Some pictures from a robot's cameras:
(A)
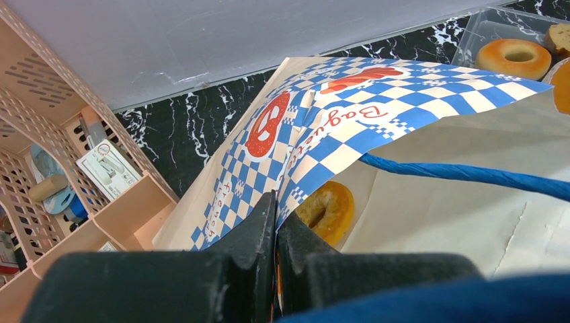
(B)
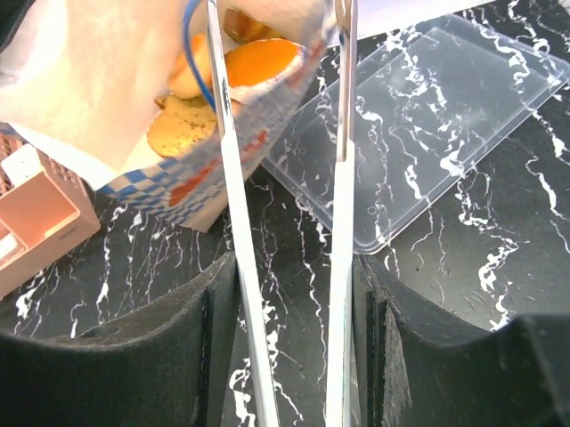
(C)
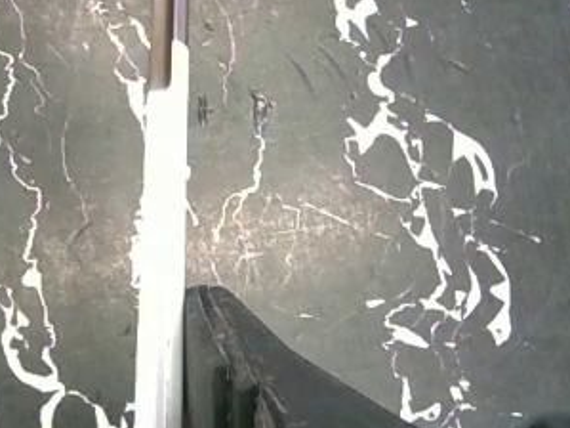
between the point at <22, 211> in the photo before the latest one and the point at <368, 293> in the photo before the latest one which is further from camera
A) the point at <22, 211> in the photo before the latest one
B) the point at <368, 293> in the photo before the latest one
A
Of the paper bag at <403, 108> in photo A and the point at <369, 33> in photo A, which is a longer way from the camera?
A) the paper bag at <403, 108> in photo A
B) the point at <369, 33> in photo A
B
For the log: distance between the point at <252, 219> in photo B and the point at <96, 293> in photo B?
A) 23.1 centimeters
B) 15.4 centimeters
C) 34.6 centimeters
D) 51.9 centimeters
A
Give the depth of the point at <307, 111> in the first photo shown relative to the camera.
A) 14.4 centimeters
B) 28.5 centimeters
A
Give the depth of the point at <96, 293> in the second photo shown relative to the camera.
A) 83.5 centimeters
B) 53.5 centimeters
B
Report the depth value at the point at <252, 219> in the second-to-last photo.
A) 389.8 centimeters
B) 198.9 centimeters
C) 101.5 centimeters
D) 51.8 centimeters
D
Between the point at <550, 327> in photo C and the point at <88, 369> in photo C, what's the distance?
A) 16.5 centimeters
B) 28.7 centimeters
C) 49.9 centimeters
A
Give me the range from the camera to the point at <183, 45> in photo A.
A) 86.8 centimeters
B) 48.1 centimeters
B
